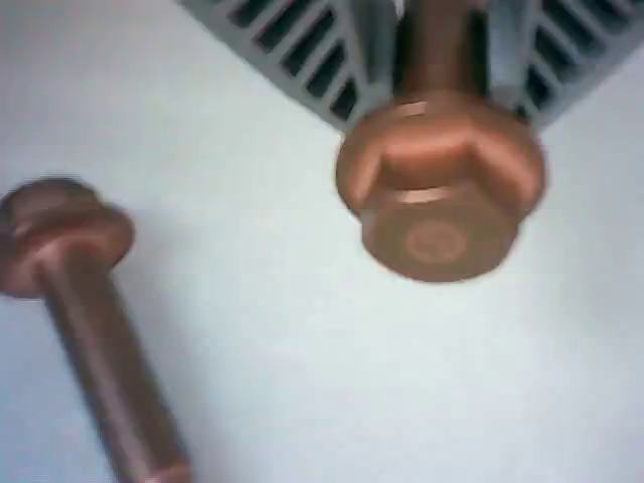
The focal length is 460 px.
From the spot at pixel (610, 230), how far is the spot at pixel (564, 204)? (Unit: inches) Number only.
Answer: 0.9
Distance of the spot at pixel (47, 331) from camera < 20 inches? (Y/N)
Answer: Y
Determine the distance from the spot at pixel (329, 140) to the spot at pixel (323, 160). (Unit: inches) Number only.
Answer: 0.3
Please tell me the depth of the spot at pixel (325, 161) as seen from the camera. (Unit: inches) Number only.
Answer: 6.5
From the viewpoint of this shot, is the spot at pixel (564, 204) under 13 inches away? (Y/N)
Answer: Y
